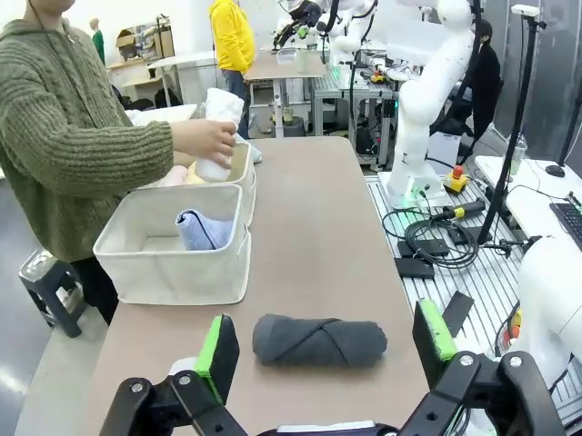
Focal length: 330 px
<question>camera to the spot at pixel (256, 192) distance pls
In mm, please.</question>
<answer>932 millimeters.</answer>
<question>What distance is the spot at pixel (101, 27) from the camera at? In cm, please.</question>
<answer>354.1 centimeters.</answer>
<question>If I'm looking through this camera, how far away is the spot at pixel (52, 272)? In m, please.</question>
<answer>1.380 meters.</answer>
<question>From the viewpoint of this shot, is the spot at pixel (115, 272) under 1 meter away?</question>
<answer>Yes.</answer>
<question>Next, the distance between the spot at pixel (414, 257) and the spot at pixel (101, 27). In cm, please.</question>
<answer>490.3 centimeters.</answer>
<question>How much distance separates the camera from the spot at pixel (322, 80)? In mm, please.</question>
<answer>2666 millimeters.</answer>
